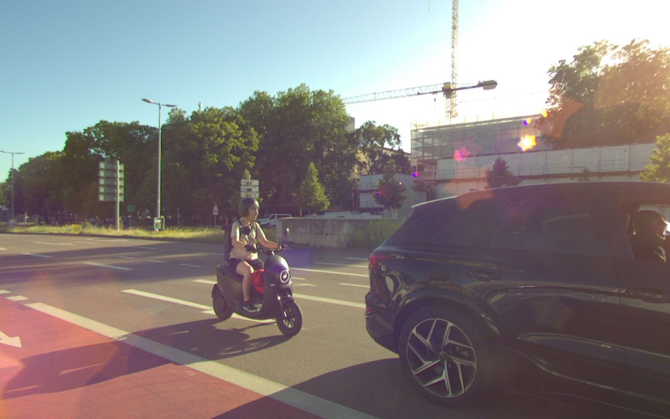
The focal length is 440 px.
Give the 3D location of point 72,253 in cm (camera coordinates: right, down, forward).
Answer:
(-1076, 173, 1806)

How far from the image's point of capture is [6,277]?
1098cm

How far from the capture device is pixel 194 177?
2863 inches

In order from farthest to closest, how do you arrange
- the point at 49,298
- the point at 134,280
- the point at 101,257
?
the point at 101,257, the point at 134,280, the point at 49,298

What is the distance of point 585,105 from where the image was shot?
5141cm

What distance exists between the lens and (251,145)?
7398cm

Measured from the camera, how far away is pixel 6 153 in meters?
48.0

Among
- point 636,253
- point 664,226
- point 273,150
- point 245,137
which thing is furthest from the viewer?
point 273,150

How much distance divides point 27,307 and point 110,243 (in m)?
17.5

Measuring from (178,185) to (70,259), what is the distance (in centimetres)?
4623

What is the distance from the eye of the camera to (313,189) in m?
40.7

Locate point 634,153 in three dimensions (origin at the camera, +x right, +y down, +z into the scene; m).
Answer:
(28.17, -5.13, 42.00)

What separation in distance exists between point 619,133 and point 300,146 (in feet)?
153

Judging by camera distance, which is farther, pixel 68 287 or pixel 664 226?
pixel 68 287

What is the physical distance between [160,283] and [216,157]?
175ft

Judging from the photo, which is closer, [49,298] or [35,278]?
[49,298]

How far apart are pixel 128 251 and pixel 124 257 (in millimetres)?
2372

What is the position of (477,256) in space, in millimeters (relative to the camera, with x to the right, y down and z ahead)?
(985, 314, 3067)

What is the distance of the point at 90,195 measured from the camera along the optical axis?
69.5 metres

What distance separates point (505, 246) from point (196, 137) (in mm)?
63623

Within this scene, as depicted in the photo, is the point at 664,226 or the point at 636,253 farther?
the point at 664,226

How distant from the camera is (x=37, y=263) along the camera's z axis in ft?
45.8

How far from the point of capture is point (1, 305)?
7436 mm
